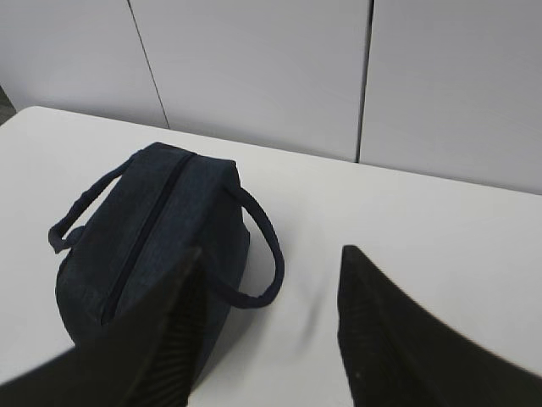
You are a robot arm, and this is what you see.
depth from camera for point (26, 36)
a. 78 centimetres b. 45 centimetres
a.
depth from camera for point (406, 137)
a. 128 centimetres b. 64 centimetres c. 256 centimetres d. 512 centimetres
b.
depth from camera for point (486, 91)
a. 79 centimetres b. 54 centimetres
b.
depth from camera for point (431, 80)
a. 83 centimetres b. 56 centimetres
b.
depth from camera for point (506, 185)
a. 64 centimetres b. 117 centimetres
a.
